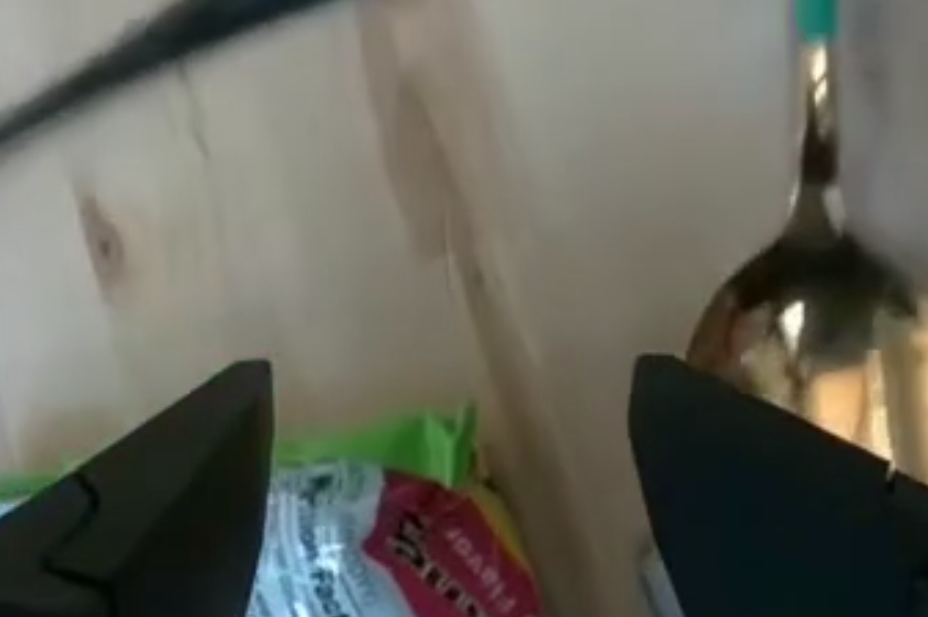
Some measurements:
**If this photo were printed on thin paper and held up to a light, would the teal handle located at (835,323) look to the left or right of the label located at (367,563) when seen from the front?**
Right

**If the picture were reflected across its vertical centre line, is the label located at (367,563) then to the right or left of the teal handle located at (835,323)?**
Right

